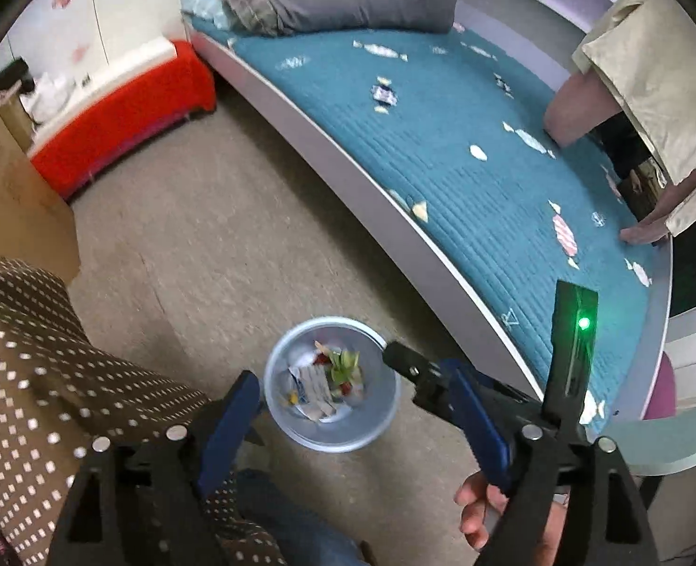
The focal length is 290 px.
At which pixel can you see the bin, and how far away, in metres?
(379, 430), 0.473 metres

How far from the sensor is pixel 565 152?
63.5cm

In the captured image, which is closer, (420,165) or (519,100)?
(420,165)

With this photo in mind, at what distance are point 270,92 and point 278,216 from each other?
40.6 cm

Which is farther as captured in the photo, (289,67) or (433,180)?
(289,67)

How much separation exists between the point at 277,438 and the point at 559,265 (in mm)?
779

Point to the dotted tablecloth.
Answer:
[30,359]

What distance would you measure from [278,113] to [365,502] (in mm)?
1059

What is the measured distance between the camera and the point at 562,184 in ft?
1.839

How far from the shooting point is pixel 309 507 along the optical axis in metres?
0.612

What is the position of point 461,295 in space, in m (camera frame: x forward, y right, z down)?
(0.453, 0.187, 0.020)

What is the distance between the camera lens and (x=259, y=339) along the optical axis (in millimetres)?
757

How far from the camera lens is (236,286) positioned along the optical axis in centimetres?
79.6

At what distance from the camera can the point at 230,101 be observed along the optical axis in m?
1.070

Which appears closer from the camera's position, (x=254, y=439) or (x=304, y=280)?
(x=254, y=439)

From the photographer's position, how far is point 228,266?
814 mm

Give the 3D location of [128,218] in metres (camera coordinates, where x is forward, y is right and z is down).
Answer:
(0.812, -0.796, -0.243)

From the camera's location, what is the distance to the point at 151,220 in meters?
0.824

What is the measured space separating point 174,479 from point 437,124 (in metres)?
0.678
